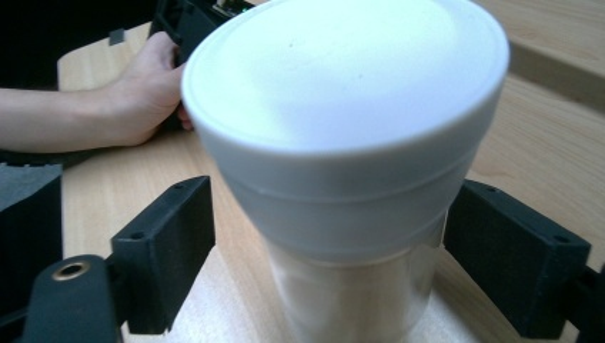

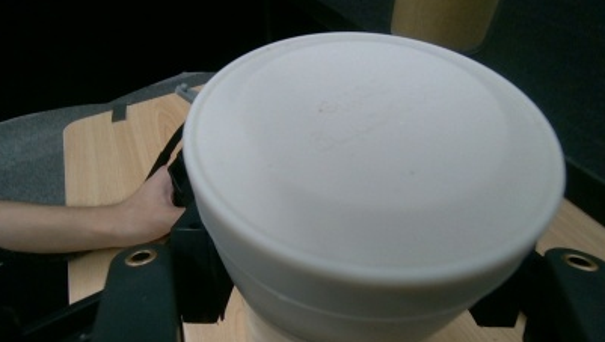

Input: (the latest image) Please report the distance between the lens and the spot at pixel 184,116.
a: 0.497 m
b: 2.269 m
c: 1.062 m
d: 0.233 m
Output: a
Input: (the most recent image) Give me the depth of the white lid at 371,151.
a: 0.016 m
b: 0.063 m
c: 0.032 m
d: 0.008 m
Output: b
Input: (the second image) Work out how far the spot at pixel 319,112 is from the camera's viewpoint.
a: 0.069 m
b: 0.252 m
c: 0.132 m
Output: a
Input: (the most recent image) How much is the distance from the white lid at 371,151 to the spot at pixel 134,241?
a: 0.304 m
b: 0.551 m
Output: a
